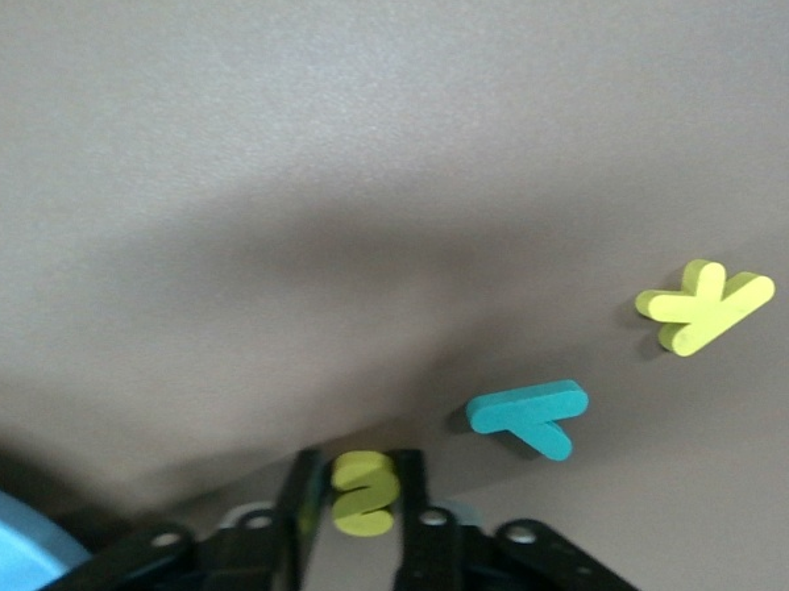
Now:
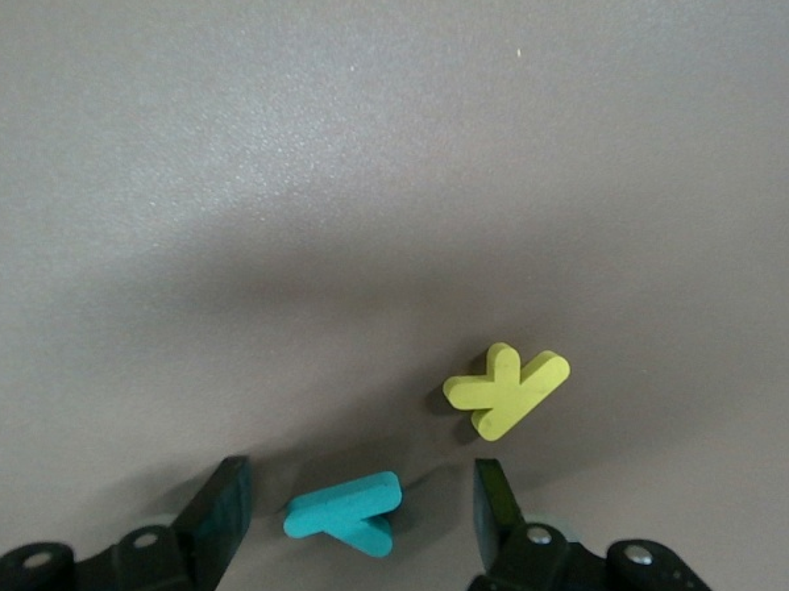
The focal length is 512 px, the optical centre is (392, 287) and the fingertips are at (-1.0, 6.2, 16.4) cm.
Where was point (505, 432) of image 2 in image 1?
[699, 348]
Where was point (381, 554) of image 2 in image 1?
[560, 457]
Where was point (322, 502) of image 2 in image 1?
[507, 401]
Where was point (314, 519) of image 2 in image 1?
[499, 417]
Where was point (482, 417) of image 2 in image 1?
[678, 332]
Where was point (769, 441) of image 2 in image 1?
out of view
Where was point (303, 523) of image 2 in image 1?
[489, 420]
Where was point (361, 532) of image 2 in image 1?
[543, 434]
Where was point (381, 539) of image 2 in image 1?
[562, 442]
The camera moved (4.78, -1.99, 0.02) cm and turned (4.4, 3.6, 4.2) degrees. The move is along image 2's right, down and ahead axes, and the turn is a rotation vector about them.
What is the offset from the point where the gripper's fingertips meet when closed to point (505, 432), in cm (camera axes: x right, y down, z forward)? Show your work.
In image 1: (699, 348)
Lens distortion: small
With the camera's turn undone = (699, 348) rotated by (-4.4, -3.6, -4.2) degrees = (665, 364)
Disparity in x = 665 − 505 = 160 px
Pixels from centre = 665 − 392 = 273 px
Depth = (focal length × move right − pixels from centre × move ahead) ÷ disparity = (512 × 4.78 − 273 × 0.02) ÷ 160 = (2447.36 − 5.46) ÷ 160 = 2441.9 ÷ 160 = 15.3 cm
Right of the camera = (x − centre x) × depth ÷ focal length = (505 − 392) × 15.3 ÷ 512 = 3.4 cm
Down from the camera = (y − centre y) × depth ÷ focal length = (432 − 287) × 15.3 ÷ 512 = 4.3 cm
From the fingertips = (right, down, depth) − fingertips = (3.4, 4.3, 15.3) − (-1.0, 6.2, 16.4) = (4.4, -1.9, -1.1) cm
Between the fingers? no
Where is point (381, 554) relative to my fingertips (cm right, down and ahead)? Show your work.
In image 1: (560, 457)
Lens distortion: small
With the camera's turn undone = (560, 457) rotated by (-4.4, -3.6, -4.2) degrees = (543, 486)
Disparity in x = 543 − 381 = 162 px
Pixels from centre = 543 − 392 = 151 px
Depth = (focal length × move right − pixels from centre × move ahead) ÷ disparity = (512 × 4.78 − 151 × 0.02) ÷ 162 = (2447.36 − 3.02) ÷ 162 = 2444.34 ÷ 162 = 15.1 cm
Right of the camera = (x − centre x) × depth ÷ focal length = (381 − 392) × 15.1 ÷ 512 = -0.3 cm
Down from the camera = (y − centre y) × depth ÷ focal length = (554 − 287) × 15.1 ÷ 512 = 7.9 cm
From the fingertips = (right, down, depth) − fingertips = (-0.3, 7.9, 15.1) − (-1.0, 6.2, 16.4) = (0.7, 1.7, -1.3) cm
Between the fingers? maybe
